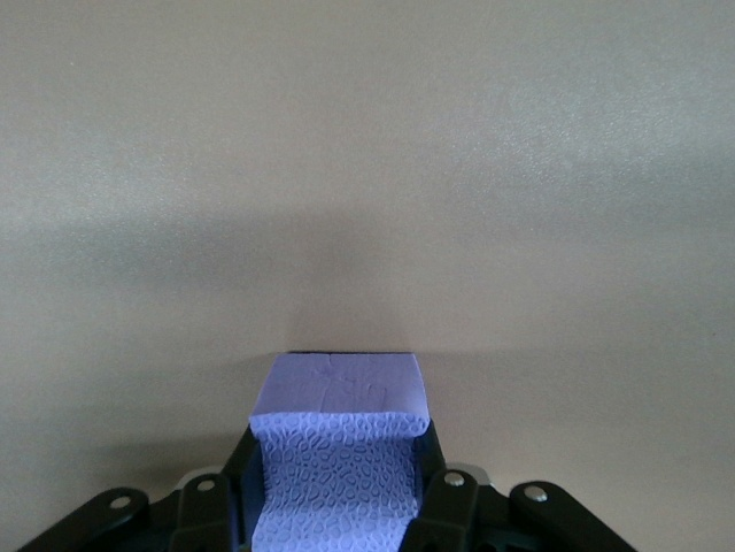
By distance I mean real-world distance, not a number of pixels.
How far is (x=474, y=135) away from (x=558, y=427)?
135mm

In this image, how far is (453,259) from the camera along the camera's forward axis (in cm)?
18.9

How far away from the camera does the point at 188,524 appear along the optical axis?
0.308ft

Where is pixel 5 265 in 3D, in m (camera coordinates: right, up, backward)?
(-0.161, 0.006, -0.194)

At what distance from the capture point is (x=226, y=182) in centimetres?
18.5

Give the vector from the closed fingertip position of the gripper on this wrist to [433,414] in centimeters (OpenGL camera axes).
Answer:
(4.0, -0.3, -3.8)

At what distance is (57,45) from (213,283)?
112 millimetres

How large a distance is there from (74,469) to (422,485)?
18.4 cm

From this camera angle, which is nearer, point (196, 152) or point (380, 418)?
point (380, 418)

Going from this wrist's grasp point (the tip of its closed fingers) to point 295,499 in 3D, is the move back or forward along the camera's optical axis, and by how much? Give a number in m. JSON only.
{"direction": "back", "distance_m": 0.025}

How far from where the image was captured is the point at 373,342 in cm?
19.7

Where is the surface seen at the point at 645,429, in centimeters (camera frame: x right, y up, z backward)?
(12.6, -6.9, -20.1)

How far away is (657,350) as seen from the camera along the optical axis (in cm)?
19.4

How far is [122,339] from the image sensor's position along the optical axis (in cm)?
19.9

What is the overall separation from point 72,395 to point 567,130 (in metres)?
0.25

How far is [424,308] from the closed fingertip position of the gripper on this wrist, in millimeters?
65

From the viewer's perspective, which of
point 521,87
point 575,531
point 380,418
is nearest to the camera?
point 575,531

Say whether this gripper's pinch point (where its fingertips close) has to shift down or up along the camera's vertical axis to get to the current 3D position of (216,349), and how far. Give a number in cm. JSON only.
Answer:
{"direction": "up", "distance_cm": 2.8}

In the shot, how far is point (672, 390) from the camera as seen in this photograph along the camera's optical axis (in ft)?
0.65

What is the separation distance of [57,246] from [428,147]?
0.543 feet

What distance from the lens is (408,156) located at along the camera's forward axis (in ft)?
0.60

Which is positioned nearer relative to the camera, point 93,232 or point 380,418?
point 380,418

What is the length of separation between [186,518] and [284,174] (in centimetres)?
12.9

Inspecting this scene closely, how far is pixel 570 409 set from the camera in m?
0.20

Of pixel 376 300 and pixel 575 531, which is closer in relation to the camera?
pixel 575 531

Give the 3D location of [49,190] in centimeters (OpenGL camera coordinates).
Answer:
(-13.7, 3.7, -18.8)

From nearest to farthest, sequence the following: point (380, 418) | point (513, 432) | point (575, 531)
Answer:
point (575, 531) → point (380, 418) → point (513, 432)
